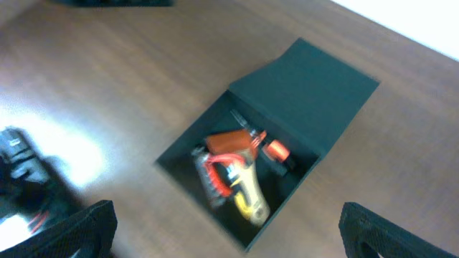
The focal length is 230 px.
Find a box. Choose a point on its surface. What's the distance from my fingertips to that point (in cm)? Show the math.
Where the fingertips would meet: pixel (226, 213), depth ~ 9.5 cm
Box: pixel (300, 97), depth ~ 42.6 cm
Forward = object depth - fingertip depth = 42.6 - 9.5 = 33.1 cm
Right of the fingertips ~ 13.3 cm
Down from the fingertips ~ -9.0 cm
Distance = sqrt(forward**2 + right**2 + down**2) = sqrt(33.1**2 + 13.3**2 + (-9.0)**2) = 36.8 cm
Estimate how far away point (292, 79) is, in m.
0.464
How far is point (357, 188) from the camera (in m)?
0.404
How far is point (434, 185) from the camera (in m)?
0.395
